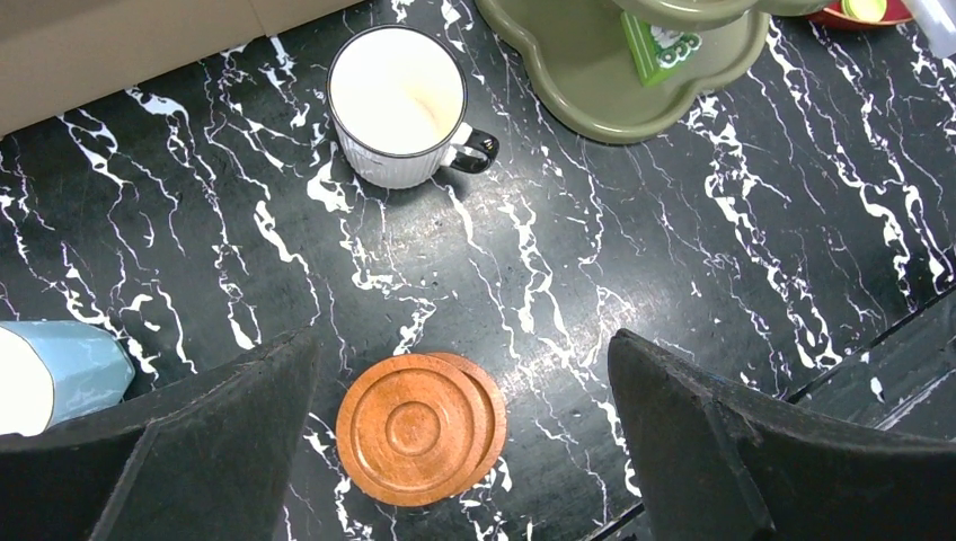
(1) Would a coin placed midway between the white-and-blue cup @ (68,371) and the white mug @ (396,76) be on the right of the white mug in the photo?
Solution: no
(2) If a plate must go to the left of both the white-and-blue cup and the white mug in the image, which one must it go beside, the white-and-blue cup or the white mug?
Solution: the white-and-blue cup
(3) Would the white mug have a bigger row number than the white-and-blue cup in an image array where row 0 is the top?
Solution: no
